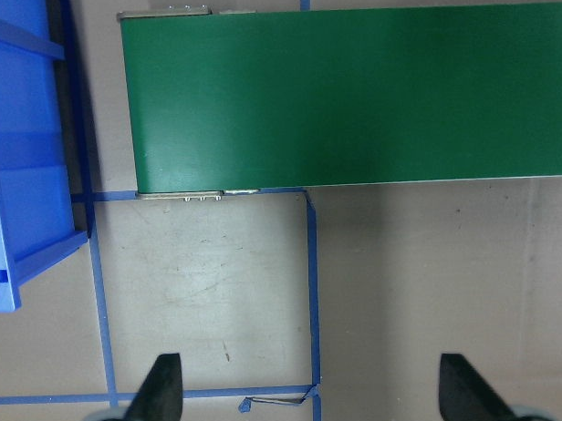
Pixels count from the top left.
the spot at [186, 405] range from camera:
50.2 cm.
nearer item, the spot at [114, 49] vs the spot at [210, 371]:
The spot at [114, 49].
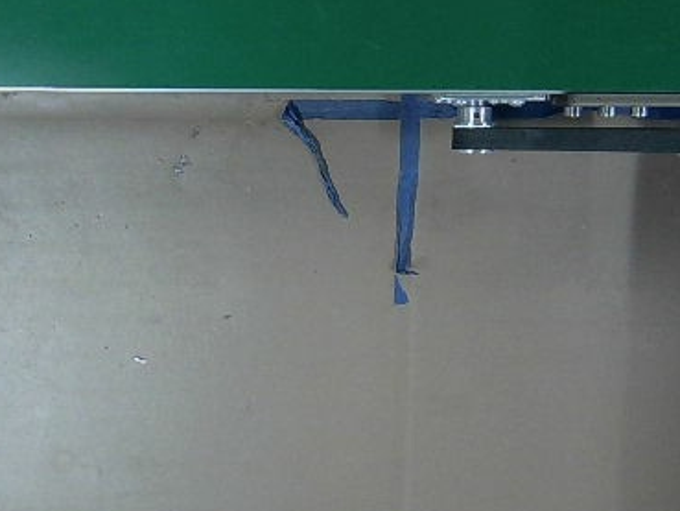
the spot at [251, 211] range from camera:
44.5 cm.
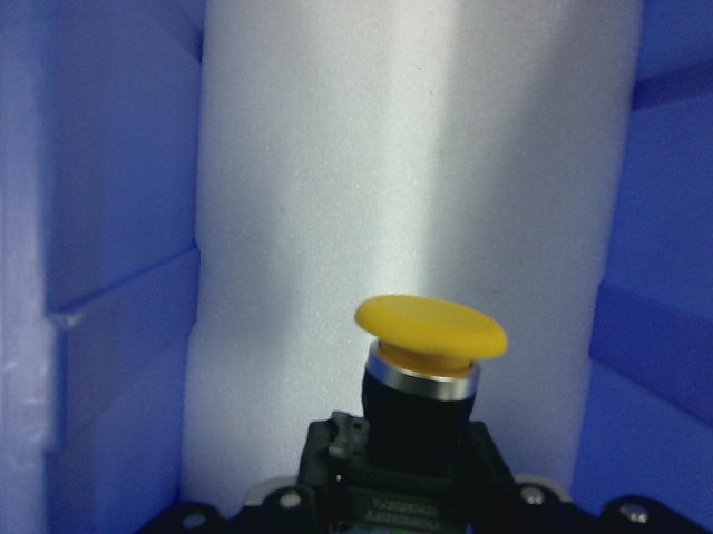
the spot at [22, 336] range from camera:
10.4 cm.
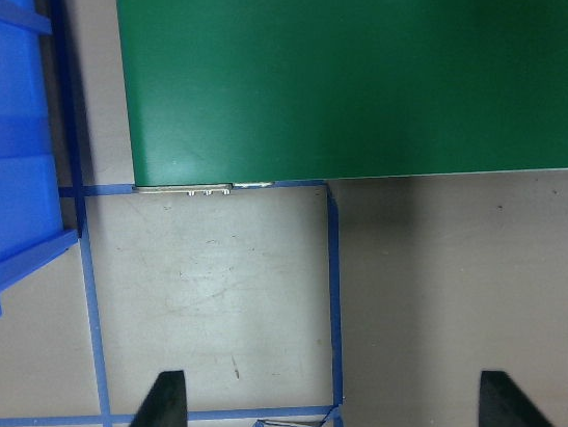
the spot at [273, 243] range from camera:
46.8 cm.
